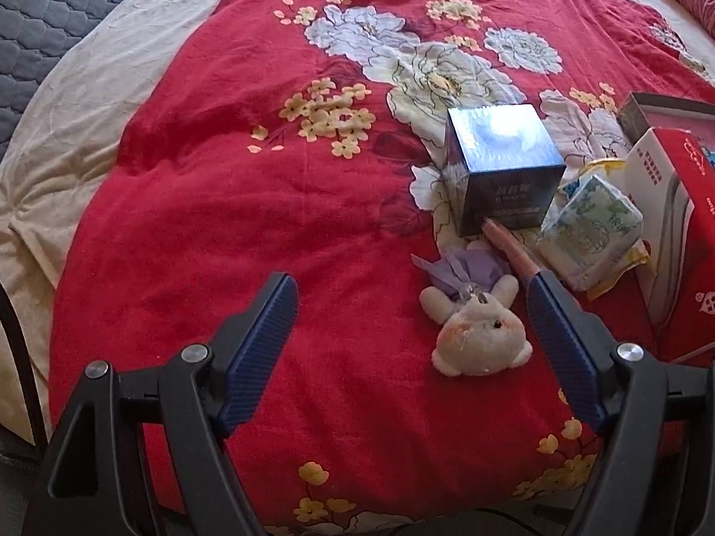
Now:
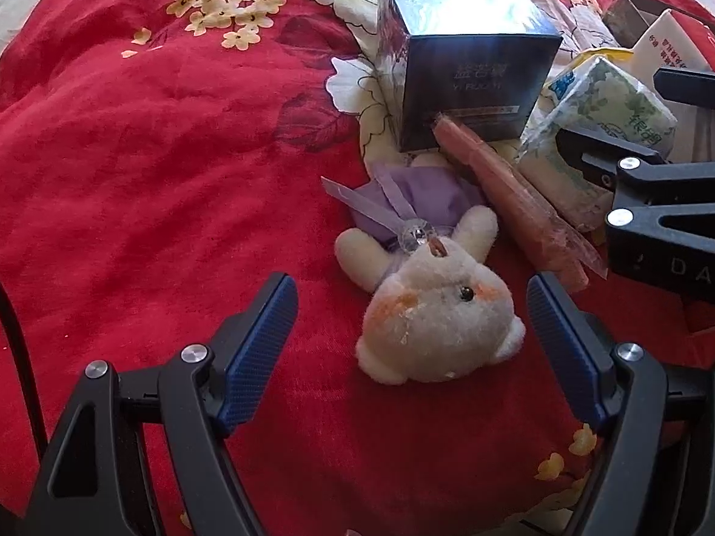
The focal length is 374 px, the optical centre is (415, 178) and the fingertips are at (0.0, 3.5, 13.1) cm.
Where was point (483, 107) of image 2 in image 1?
[514, 208]
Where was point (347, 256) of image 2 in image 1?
[427, 303]
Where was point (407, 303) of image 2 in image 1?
[464, 328]
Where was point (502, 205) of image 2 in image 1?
[522, 275]
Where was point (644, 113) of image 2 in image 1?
[620, 213]
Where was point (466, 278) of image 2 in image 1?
[497, 315]
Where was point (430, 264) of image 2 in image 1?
[478, 307]
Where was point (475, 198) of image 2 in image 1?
[506, 270]
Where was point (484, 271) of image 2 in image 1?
[509, 312]
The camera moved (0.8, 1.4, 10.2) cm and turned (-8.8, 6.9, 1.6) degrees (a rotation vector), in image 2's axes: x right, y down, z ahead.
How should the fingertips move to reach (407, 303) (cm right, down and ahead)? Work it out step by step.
In image 1: (464, 328)
Lens distortion: too large to triangulate
Depth by eye ~ 11.6 cm
Right of the camera = (x - centre x) * depth / focal length = (407 - 415) * 11.6 / 374 = -0.2 cm
Down from the camera = (y - centre y) * depth / focal length = (303 - 178) * 11.6 / 374 = 3.9 cm
Offset = (right, down, depth) - fingertips = (-0.2, 3.9, 11.6) - (0.0, 3.5, 13.1) = (-0.2, 0.4, -1.5) cm
Would the fingertips close on that exact spot? yes
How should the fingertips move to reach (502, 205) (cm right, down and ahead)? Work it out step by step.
In image 1: (522, 275)
Lens distortion: too large to triangulate
Depth by eye ~ 15.0 cm
Right of the camera = (x - centre x) * depth / focal length = (502 - 415) * 15.0 / 374 = 3.5 cm
Down from the camera = (y - centre y) * depth / focal length = (205 - 178) * 15.0 / 374 = 1.1 cm
Offset = (right, down, depth) - fingertips = (3.5, 1.1, 15.0) - (0.0, 3.5, 13.1) = (3.5, -2.4, 1.9) cm
Would the fingertips close on that exact spot? no
